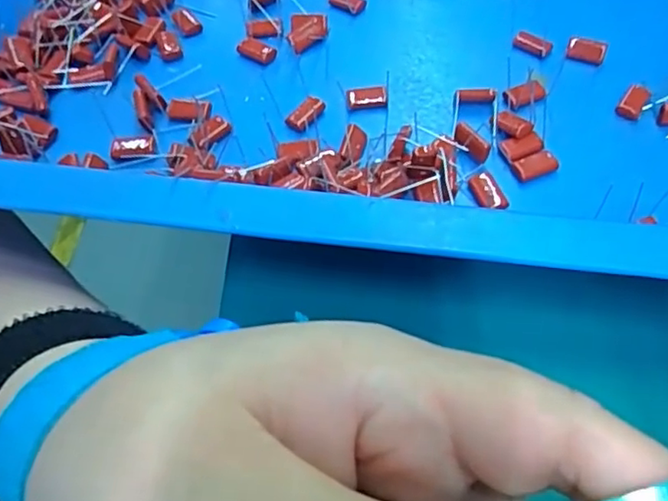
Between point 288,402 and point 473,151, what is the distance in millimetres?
142

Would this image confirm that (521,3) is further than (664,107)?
Yes

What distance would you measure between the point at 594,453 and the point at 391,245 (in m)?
0.080

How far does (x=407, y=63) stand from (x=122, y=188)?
13.1 cm

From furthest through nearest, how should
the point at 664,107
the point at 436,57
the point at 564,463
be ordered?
the point at 436,57
the point at 664,107
the point at 564,463

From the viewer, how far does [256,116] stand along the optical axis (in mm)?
241

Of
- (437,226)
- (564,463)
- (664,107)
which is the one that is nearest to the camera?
(564,463)

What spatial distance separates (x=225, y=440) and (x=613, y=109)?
0.659 feet

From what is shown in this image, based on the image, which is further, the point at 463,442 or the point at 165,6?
the point at 165,6

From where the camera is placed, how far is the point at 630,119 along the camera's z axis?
0.229m

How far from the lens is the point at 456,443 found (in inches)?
4.03

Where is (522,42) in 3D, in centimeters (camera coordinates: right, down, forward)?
(8.0, -8.8, 25.0)

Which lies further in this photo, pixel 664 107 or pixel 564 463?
pixel 664 107

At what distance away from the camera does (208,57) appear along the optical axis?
26.3 centimetres

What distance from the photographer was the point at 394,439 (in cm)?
10.3

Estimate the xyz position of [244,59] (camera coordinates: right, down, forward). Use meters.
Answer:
(-0.037, -0.081, 0.260)

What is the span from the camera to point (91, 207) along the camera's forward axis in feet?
0.583

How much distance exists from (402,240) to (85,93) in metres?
0.163

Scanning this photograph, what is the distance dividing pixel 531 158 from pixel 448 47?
0.071 meters

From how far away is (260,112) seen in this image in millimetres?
242

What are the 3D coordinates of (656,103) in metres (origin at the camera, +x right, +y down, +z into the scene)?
(0.126, -0.058, 0.228)

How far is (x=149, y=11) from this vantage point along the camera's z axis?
27.7cm

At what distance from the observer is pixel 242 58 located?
260 mm
